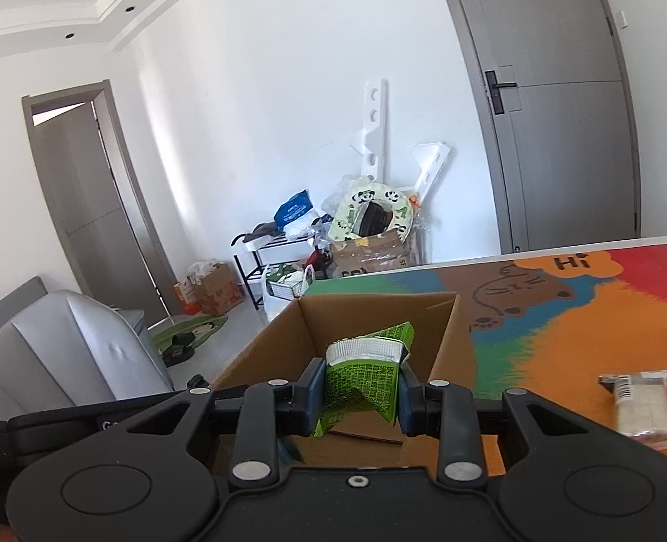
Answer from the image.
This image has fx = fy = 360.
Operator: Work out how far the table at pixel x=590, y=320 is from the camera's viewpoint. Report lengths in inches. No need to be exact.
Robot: About 12 in.
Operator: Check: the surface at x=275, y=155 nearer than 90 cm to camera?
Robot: No.
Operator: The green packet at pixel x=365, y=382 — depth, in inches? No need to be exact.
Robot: About 5 in.
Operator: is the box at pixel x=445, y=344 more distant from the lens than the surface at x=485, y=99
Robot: No.
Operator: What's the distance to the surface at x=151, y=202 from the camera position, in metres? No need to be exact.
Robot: About 2.47 m.
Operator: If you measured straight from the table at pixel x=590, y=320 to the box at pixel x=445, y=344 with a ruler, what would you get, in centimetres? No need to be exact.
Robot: About 23 cm.
